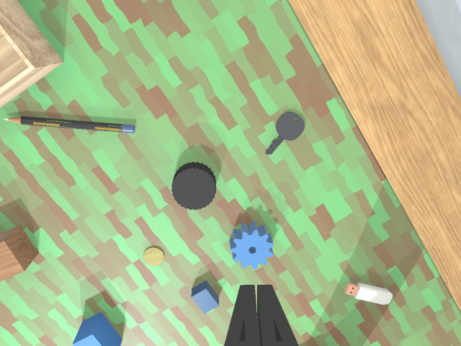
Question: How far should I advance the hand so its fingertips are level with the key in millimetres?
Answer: 284

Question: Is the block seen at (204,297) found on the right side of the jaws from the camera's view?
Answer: no

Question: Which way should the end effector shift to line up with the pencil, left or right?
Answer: left

